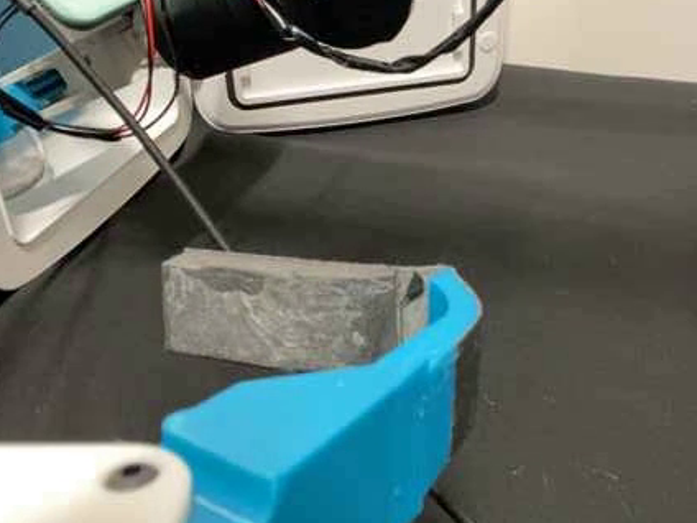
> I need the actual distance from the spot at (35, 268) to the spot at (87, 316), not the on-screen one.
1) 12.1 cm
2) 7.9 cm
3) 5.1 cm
3) 5.1 cm
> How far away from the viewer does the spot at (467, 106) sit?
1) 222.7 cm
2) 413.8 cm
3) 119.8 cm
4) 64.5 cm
4) 64.5 cm
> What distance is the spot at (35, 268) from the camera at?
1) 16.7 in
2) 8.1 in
1) 16.7 in
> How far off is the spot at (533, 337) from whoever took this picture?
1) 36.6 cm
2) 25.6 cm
1) 36.6 cm
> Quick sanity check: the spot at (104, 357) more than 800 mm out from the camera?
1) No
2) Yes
1) No
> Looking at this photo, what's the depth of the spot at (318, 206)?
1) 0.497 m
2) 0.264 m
1) 0.497 m
